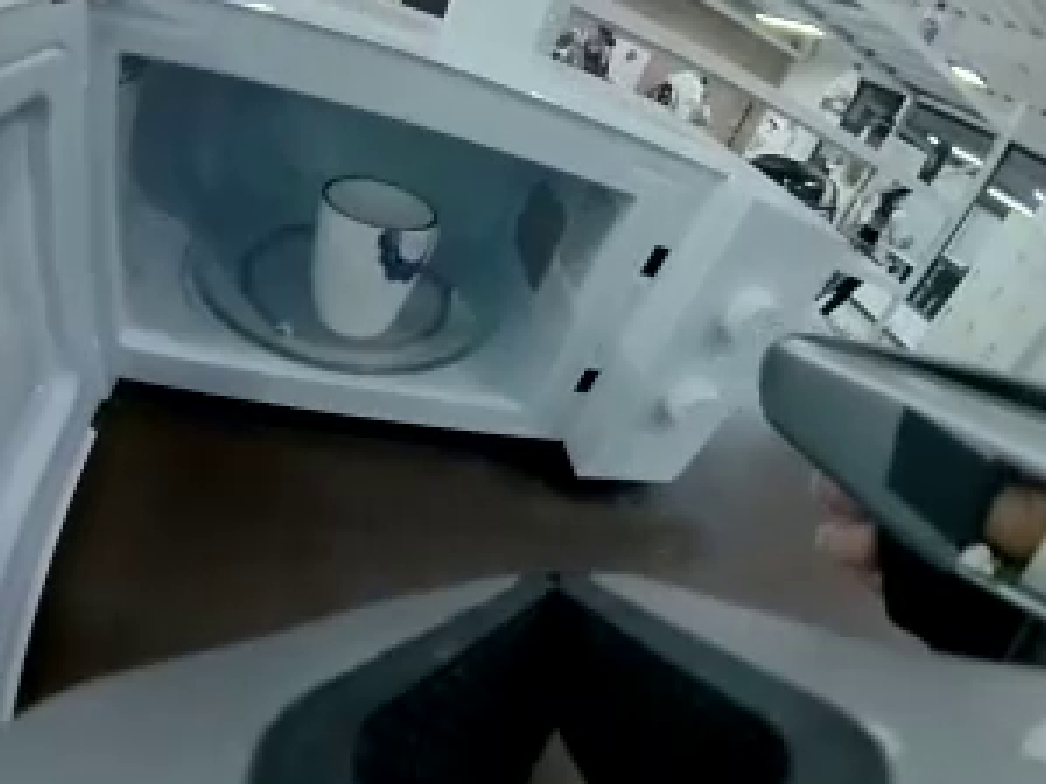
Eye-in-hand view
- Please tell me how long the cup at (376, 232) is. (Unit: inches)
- about 4.1 inches
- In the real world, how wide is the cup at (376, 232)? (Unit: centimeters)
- about 6.6 centimeters
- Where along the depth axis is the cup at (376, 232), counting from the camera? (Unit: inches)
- about 11.5 inches
